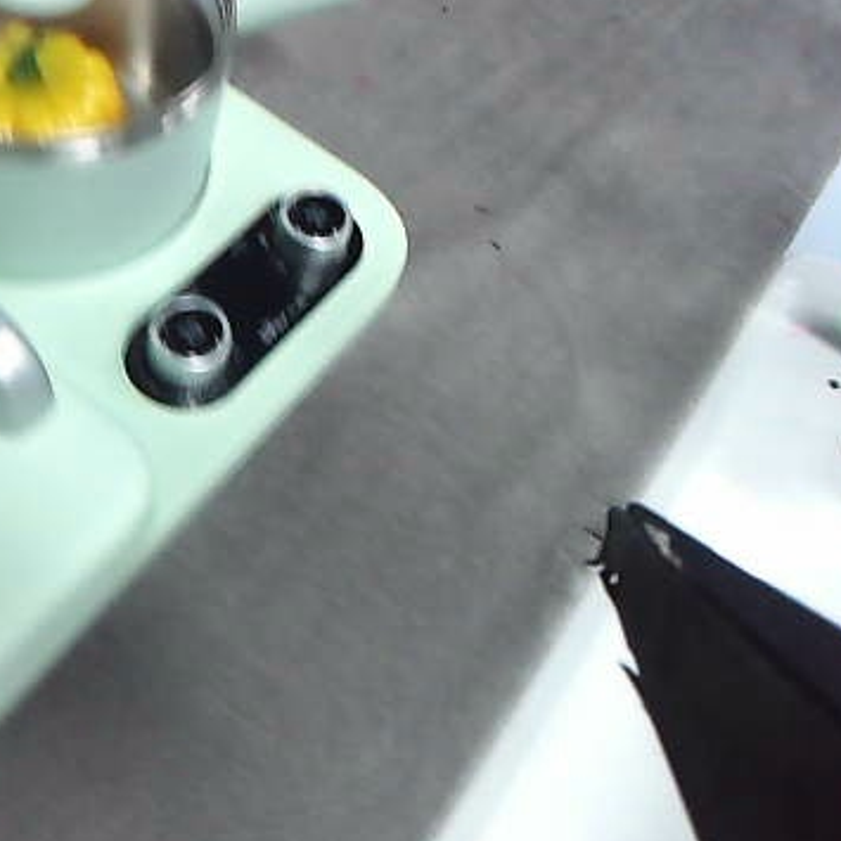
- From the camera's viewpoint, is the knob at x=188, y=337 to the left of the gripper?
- yes
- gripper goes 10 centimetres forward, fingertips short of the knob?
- yes
